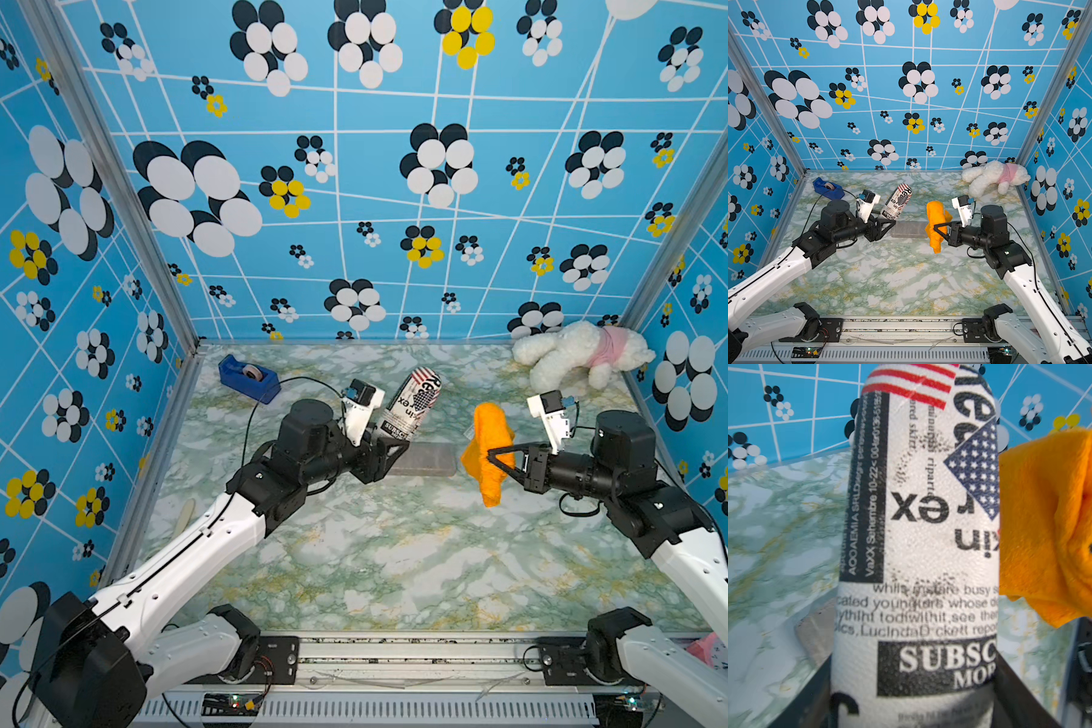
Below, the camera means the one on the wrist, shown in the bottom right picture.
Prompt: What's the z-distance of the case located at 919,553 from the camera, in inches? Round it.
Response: 3 in

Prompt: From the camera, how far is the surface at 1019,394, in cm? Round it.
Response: 56 cm

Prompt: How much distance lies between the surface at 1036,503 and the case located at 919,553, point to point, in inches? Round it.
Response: 5 in

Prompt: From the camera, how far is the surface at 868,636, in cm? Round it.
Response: 7 cm

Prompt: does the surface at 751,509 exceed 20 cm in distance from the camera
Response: Yes

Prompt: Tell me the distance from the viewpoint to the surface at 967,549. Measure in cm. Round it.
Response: 8 cm

